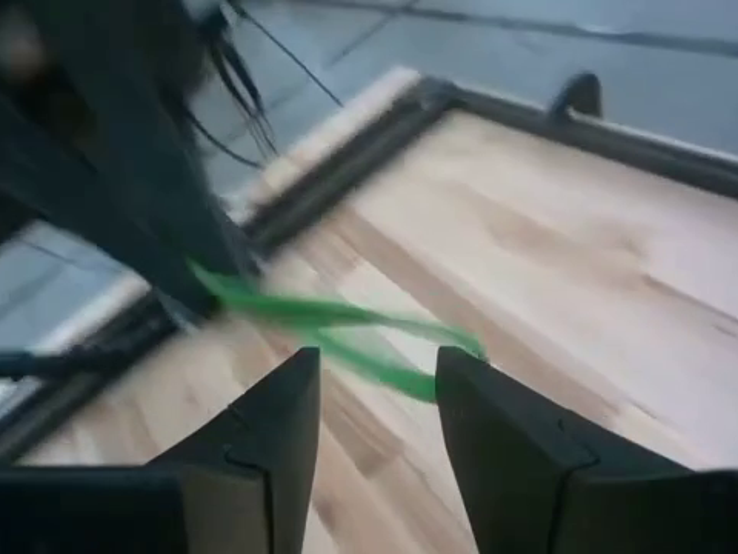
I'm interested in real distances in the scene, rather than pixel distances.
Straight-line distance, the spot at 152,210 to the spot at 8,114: 3.1 cm.
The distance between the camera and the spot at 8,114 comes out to 8.5 cm.
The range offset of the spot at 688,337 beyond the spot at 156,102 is 26.5 cm.
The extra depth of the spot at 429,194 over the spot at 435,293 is 9.0 cm.
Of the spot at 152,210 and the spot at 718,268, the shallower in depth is the spot at 152,210.
